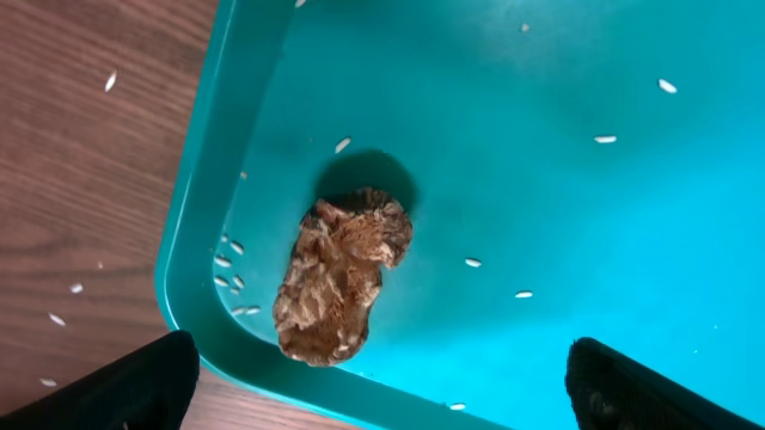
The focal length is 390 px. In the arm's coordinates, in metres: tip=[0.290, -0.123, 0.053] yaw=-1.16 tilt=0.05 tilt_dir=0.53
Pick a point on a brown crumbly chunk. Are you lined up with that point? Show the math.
Brown crumbly chunk: pixel (354, 238)
Spot straight below the gripper: (382, 264)
Gap right in the image ~ -0.009 m
Gap up in the image ~ 0.008 m
Image right, in the arm's axes = (cos(yaw), sin(yaw)) = (cos(-1.16), sin(-1.16)) = (0.399, -0.917)
Image up, in the arm's axes = (-sin(yaw), cos(yaw)) = (0.917, 0.399)
Move = gap right * image right + gap up * image up = -0.009 * (0.399, -0.917) + 0.008 * (0.917, 0.399) = (0.004, 0.011) m
Goal = tip + move = (0.290, -0.123) + (0.004, 0.011) = (0.294, -0.112) m
Length of the move = sqrt(0.004**2 + 0.011**2) = 0.012 m
Lined up (within 0.02 m)? 0.012 < 0.02, so yes
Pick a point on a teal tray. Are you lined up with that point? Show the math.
Teal tray: pixel (614, 226)
Spot straight below the gripper: (382, 264)
Gap right in the image ~ 0.086 m
Gap up in the image ~ 0.009 m
Image right, in the arm's axes = (cos(yaw), sin(yaw)) = (cos(-1.16), sin(-1.16)) = (0.399, -0.917)
Image up, in the arm's axes = (-sin(yaw), cos(yaw)) = (0.917, 0.399)
Move = gap right * image right + gap up * image up = 0.086 * (0.399, -0.917) + 0.009 * (0.917, 0.399) = (0.043, -0.075) m
Goal = tip + move = (0.290, -0.123) + (0.043, -0.075) = (0.333, -0.198) m
Length of the move = sqrt(0.043**2 + (-0.075)**2) = 0.086 m
Lined up (within 0.02 m)? 0.086 >= 0.02, so no
